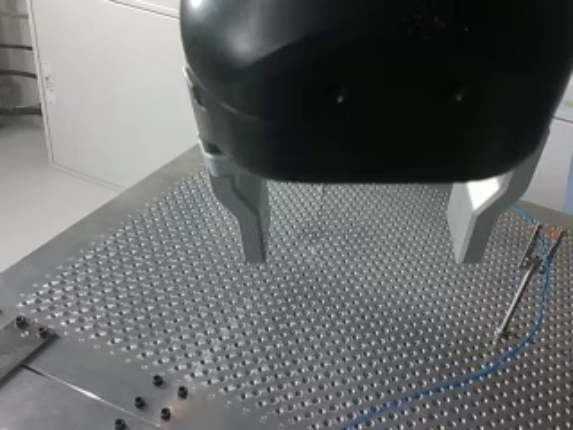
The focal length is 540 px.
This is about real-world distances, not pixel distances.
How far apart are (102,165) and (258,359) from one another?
159.6 centimetres

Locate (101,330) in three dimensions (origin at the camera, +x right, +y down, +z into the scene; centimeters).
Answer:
(-20.7, 13.0, 62.1)

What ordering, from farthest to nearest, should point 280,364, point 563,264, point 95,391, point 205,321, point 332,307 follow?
point 563,264, point 332,307, point 205,321, point 280,364, point 95,391

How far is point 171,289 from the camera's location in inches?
27.22

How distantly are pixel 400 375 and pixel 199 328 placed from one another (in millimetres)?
238

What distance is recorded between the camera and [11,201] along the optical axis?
1.973 meters

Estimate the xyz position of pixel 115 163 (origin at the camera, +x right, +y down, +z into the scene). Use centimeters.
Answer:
(-61.2, -18.2, 200.8)

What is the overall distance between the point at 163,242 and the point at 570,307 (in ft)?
1.915

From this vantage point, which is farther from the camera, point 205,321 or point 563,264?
point 563,264

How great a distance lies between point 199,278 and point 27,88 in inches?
76.92

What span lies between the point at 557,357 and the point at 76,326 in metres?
0.582

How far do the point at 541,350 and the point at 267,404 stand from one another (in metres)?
0.364

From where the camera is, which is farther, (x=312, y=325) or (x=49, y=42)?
(x=49, y=42)

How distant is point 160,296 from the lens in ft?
2.227

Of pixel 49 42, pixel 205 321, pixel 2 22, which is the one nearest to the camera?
pixel 205 321

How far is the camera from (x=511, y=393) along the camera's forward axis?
1.992 feet

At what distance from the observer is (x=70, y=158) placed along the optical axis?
2.078 meters

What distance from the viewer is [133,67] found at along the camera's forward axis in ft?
5.800

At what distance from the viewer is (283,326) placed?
25.85 inches

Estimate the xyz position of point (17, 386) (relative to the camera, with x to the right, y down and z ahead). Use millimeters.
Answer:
(-264, 168, 548)

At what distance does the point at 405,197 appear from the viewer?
96.1 centimetres

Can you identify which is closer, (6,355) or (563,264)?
(6,355)

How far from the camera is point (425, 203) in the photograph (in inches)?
37.57
